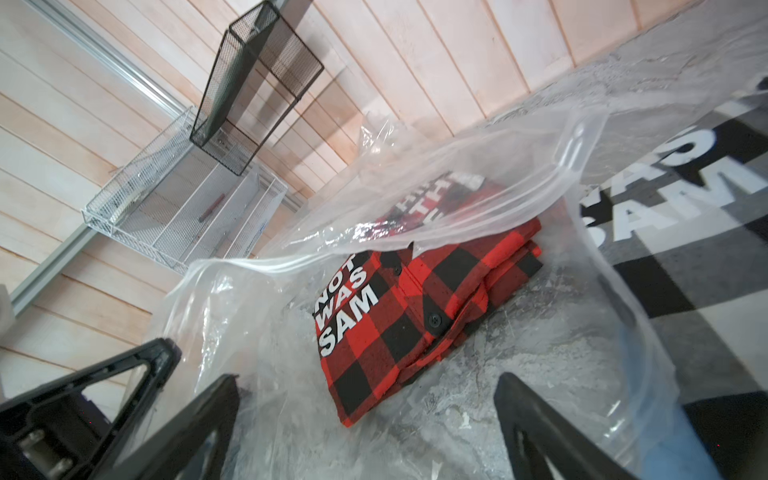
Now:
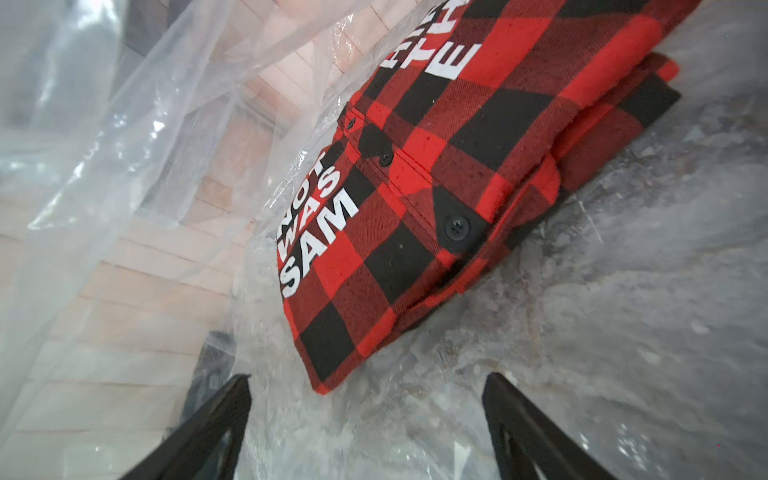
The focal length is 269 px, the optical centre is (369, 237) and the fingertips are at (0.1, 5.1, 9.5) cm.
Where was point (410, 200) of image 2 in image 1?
[410, 299]
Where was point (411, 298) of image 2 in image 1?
[408, 360]
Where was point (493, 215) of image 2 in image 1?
[453, 315]
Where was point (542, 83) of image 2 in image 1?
[475, 251]
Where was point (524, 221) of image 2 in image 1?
[470, 320]
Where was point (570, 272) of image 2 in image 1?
[498, 352]
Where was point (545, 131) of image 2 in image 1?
[476, 276]
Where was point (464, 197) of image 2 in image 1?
[438, 303]
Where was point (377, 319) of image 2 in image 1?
[387, 372]
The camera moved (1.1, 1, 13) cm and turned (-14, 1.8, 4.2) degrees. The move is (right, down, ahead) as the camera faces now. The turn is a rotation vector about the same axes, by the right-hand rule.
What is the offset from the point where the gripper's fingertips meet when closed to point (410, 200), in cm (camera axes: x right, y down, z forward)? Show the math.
In image 1: (410, 299)
Lens distortion: small, but non-square pixels can throw off triangulation
Depth: about 17.0 cm
Right of the camera = (x - centre x) * depth / focal length = (410 - 369) * 17.0 / 269 = 2.6 cm
Down from the camera = (y - centre y) * depth / focal length = (200 - 237) * 17.0 / 269 = -2.3 cm
From the fingertips = (right, down, depth) - fingertips = (2.6, -2.3, 17.0) - (0.1, 5.1, 9.5) = (2.5, -7.4, 7.5) cm
Between the fingers? no
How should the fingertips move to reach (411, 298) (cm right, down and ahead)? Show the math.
In image 1: (408, 360)
Lens distortion: small, but non-square pixels can throw off triangulation
Depth: about 15.9 cm
Right of the camera: about 2.4 cm
Down from the camera: about 3.4 cm
From the fingertips = (right, down, depth) - fingertips = (2.4, 3.4, 15.9) - (0.1, 5.1, 9.5) = (2.3, -1.7, 6.4) cm
Between the fingers? no
